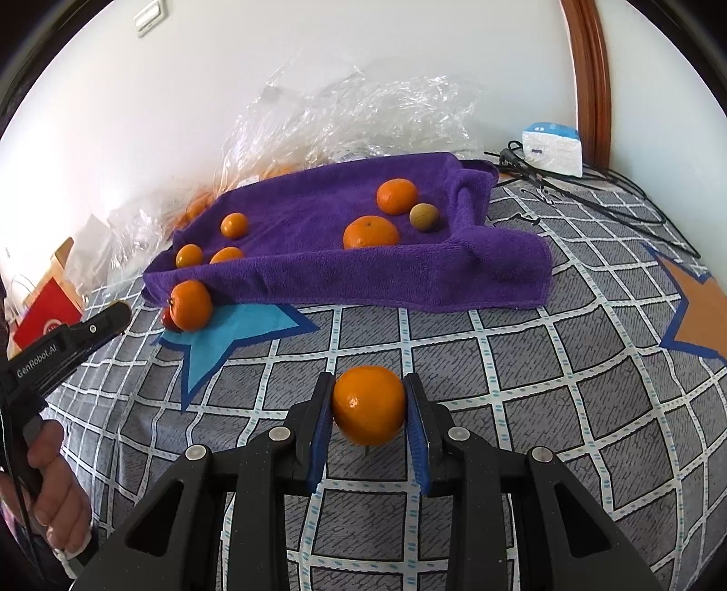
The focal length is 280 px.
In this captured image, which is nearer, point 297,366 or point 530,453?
point 530,453

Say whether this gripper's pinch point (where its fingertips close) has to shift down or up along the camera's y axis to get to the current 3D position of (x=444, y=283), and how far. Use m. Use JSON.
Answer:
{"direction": "up", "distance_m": 0.051}

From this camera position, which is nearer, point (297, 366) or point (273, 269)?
point (297, 366)

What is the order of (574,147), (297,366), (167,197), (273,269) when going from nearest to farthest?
(297,366), (273,269), (574,147), (167,197)

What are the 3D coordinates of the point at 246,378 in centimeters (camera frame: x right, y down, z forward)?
(-7.7, 4.3, 16.1)

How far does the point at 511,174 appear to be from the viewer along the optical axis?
31.0 centimetres

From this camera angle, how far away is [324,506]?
0.099 metres

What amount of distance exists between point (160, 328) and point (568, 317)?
1.101 ft

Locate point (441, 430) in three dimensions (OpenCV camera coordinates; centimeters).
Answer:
(2.2, 3.7, 7.7)

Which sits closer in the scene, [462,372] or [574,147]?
[462,372]

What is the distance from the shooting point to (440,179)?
278 mm

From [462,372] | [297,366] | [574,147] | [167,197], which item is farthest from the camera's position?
[167,197]

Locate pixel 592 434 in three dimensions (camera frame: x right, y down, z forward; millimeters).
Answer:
(103, 58, 89)

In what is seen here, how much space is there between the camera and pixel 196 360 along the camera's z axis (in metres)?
0.182

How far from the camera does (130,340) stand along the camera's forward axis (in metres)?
0.219

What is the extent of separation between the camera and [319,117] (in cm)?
37.1

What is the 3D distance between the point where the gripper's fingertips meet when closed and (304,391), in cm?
4.1

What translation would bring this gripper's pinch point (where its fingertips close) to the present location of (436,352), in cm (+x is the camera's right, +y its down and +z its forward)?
(3.5, -1.4, 1.6)

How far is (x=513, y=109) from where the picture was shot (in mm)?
358

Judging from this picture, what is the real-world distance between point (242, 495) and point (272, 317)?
0.517ft

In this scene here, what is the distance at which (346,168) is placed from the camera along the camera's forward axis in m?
0.318

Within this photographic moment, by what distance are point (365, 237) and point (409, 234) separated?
5.3 centimetres

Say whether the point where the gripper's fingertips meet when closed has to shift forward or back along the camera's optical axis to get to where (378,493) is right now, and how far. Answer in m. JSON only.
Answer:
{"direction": "back", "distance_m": 0.028}

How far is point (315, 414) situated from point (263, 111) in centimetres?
46.2

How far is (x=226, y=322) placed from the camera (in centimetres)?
20.5

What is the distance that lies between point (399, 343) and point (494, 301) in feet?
0.205

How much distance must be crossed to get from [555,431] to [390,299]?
0.121 m
